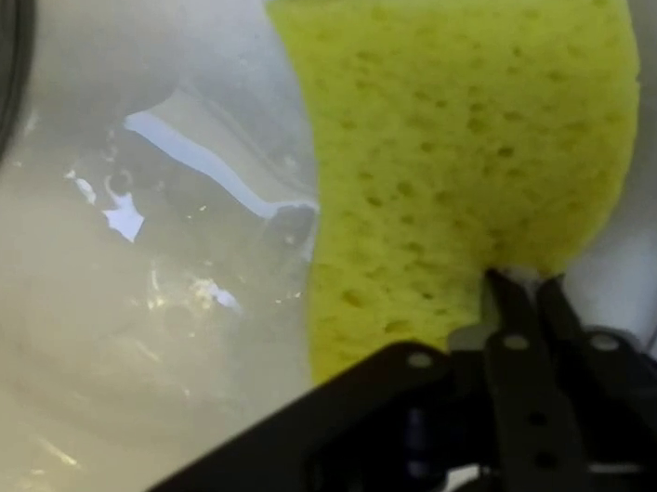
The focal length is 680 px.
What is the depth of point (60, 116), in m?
0.174
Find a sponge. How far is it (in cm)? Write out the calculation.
Position in the image: (468, 78)
Endpoints: (320, 187), (632, 148)
Apparent span = sqrt((632 - 320)^2 + (187 - 148)^2) = 314 px
Physical span ≈ 7.1 cm
Distance = focal length * physical span / apparent span = 680 * 7.1 / 314 = 15.4 cm
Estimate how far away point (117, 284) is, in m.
0.191
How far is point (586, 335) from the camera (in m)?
0.130
